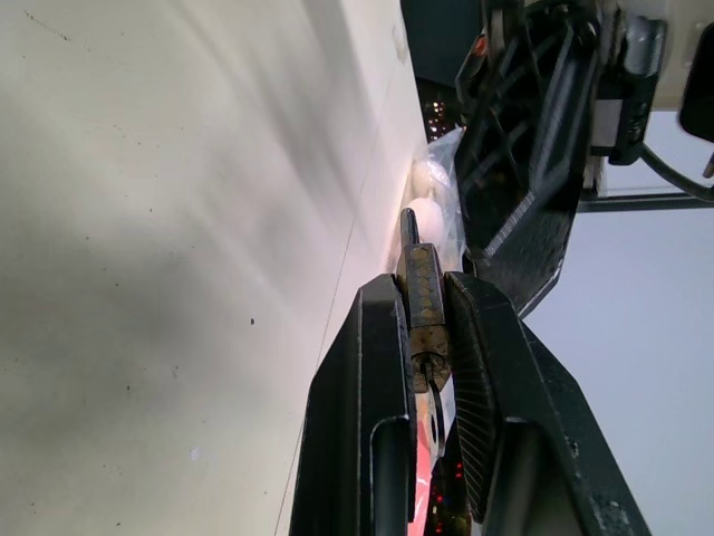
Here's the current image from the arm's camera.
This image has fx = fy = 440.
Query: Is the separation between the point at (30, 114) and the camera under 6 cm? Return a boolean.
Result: false
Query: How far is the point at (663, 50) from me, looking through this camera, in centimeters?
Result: 12.0 cm
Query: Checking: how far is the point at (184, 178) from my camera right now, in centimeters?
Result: 16.4 cm
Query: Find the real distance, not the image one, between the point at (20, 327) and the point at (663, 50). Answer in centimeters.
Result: 18.4 cm
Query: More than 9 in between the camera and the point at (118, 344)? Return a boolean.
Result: false
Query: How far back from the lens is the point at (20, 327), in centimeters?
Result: 10.8 cm
